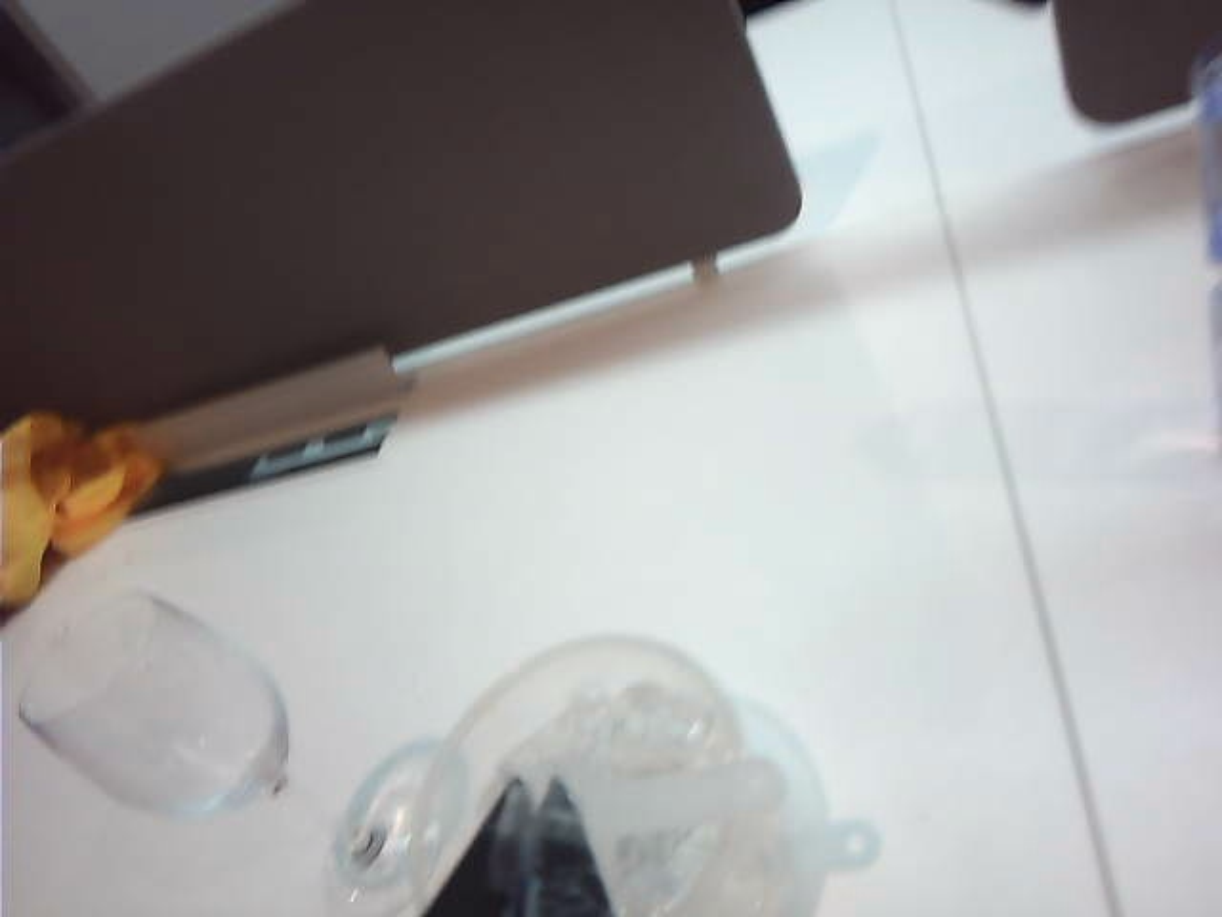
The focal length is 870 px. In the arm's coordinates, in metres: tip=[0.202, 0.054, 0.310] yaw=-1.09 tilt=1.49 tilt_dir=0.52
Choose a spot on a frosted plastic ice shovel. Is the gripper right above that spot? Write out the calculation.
Frosted plastic ice shovel: pixel (688, 803)
Where the gripper would land: below the image
Offset right in the image ≈ -0.070 m
Offset up in the image ≈ 0.143 m
Image right, in the arm's axes = (cos(yaw), sin(yaw)) = (cos(-1.09), sin(-1.09)) = (0.462, -0.887)
Image up, in the arm's axes = (-sin(yaw), cos(yaw)) = (0.887, 0.462)
Move = offset right × image right + offset up × image up = -0.070 × (0.462, -0.887) + 0.143 × (0.887, 0.462) = (0.095, 0.128) m
Goal = tip + move = (0.202, 0.054) + (0.095, 0.128) = (0.297, 0.182) m
Distance to move = √(0.095² + 0.128²) = 0.159 m
Lined up (within 0.02 m)? 0.159 ≥ 0.02, so no
